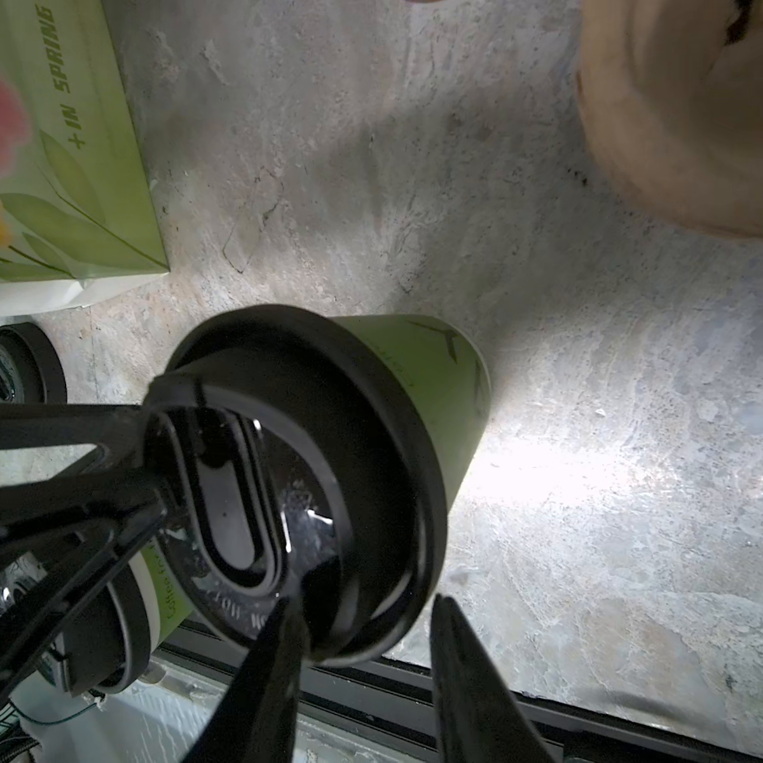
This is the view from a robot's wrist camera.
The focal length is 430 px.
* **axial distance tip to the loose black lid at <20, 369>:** 25.6 cm
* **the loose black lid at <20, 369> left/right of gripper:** left
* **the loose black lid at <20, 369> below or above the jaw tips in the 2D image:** above
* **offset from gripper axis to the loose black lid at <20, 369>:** left: 27.8 cm; down: 6.6 cm
